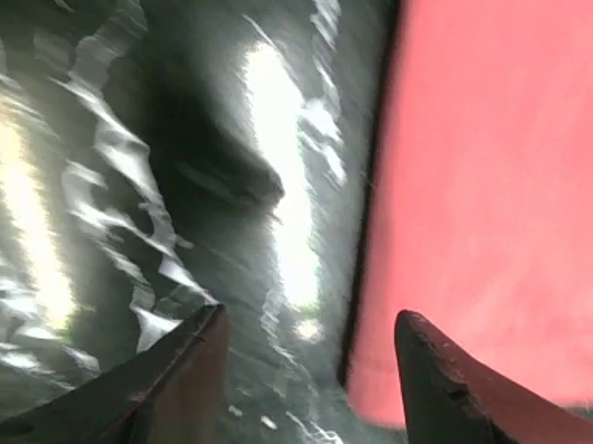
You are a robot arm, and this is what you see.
the spot at pixel [145, 31] camera range = 18.9 centimetres
the spot at pixel [449, 345] depth from viewpoint = 11.4 centimetres
nearer to lens (the spot at pixel [446, 421] / the spot at pixel [278, 312]) = the spot at pixel [446, 421]
